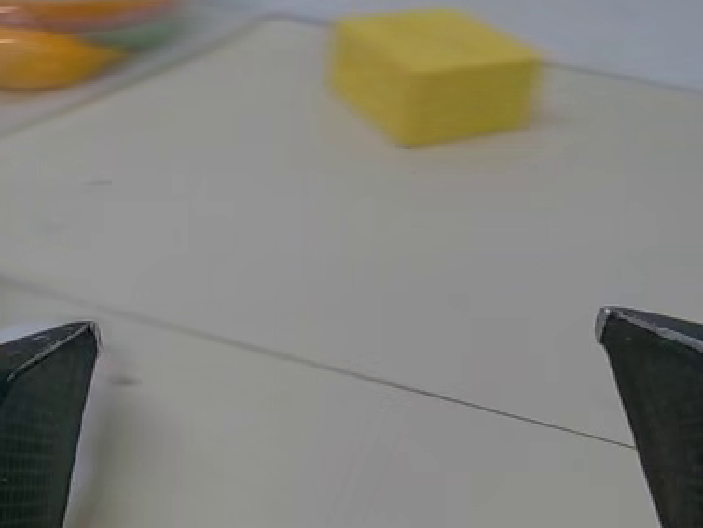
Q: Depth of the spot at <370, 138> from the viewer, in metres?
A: 0.45
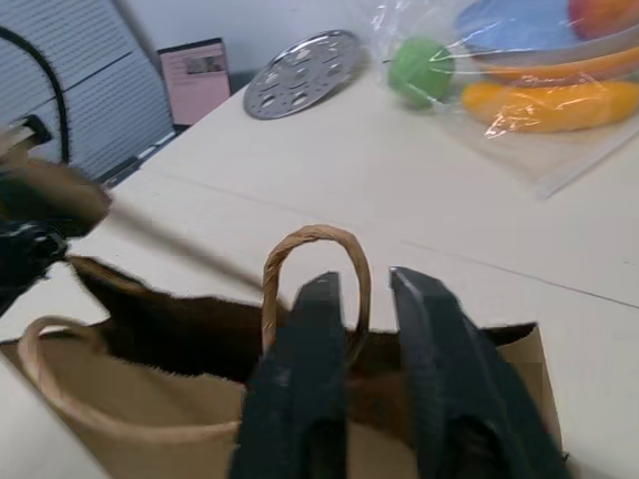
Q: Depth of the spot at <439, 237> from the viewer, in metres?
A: 0.35
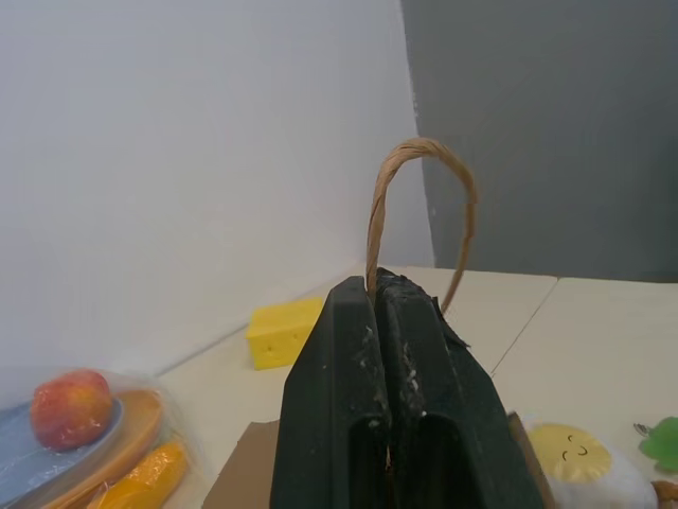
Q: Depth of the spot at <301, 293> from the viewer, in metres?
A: 0.77
